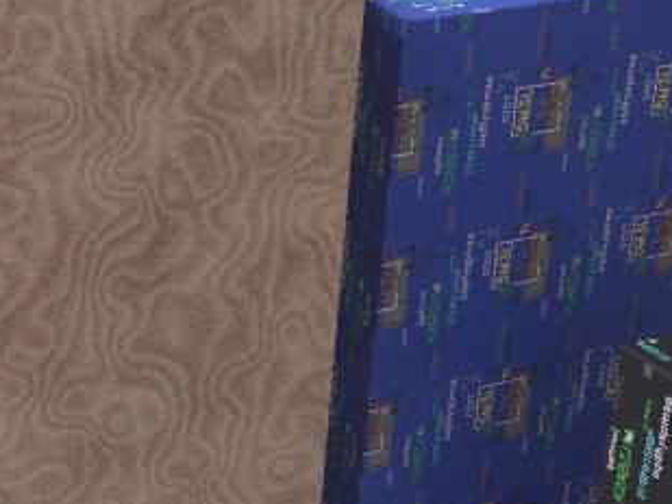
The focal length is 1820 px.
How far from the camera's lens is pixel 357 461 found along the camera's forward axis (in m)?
0.79

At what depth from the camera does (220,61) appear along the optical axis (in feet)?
2.14

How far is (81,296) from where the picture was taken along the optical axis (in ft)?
2.22

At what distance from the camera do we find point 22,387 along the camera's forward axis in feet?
2.26

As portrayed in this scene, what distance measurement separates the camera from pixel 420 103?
0.72 metres

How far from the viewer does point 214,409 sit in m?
0.72
